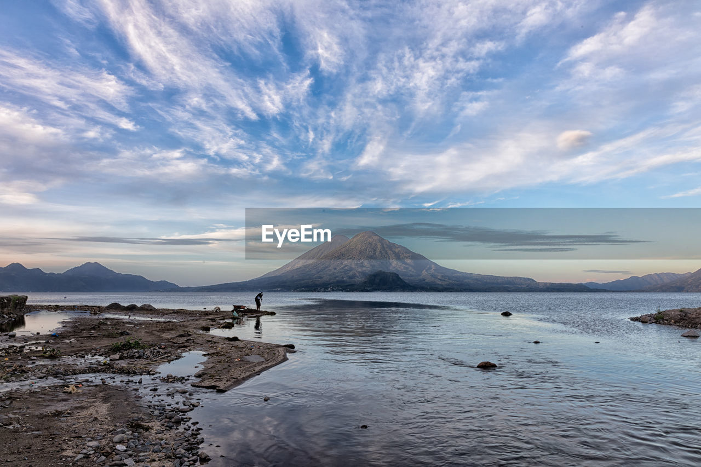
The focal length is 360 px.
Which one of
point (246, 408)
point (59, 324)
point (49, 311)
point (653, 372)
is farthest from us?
point (49, 311)

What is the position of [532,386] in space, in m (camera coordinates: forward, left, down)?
(19.89, -10.15, 8.52)

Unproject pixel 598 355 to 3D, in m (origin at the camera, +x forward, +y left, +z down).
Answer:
(29.98, -20.83, 10.26)

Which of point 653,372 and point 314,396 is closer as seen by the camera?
point 314,396

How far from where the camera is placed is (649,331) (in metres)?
47.6

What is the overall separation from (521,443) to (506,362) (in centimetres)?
1495

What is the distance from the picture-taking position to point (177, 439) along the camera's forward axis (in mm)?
11977

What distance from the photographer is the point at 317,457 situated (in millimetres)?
11461

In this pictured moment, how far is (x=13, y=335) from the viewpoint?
113 feet

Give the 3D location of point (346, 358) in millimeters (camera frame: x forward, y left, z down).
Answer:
(27266, 314, 9584)

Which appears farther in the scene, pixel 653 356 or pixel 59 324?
pixel 59 324

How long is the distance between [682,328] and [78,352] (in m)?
72.0

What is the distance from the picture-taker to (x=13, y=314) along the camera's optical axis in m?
60.2

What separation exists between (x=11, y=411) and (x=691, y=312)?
78.6m

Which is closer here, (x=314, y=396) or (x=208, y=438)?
(x=208, y=438)

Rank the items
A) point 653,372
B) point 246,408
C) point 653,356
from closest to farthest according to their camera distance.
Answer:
point 246,408 → point 653,372 → point 653,356

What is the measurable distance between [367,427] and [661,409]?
1389 cm

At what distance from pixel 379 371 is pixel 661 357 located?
81.0 feet

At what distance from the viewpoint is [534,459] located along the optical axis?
1166 centimetres

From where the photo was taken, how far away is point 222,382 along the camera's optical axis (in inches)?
762

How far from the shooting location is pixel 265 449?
11.9 m

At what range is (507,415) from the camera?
50.4 ft

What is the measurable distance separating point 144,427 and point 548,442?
47.3 ft
